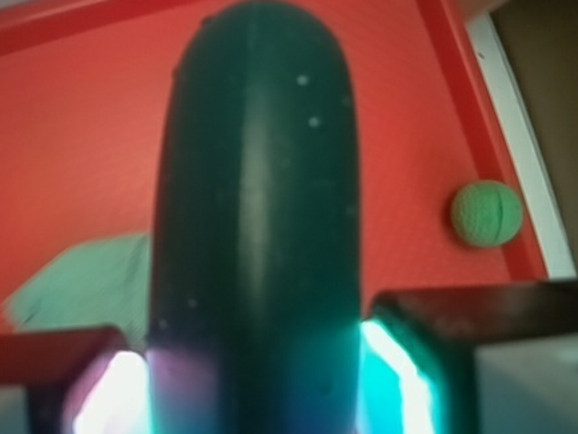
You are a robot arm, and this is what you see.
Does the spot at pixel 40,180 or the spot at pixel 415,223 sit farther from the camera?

the spot at pixel 415,223

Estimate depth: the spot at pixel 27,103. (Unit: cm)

about 23cm

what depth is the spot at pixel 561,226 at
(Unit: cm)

about 33cm

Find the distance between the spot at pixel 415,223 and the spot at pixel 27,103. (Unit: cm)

about 25cm

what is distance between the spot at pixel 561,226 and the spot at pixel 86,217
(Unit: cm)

about 33cm

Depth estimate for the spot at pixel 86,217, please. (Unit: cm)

about 24cm

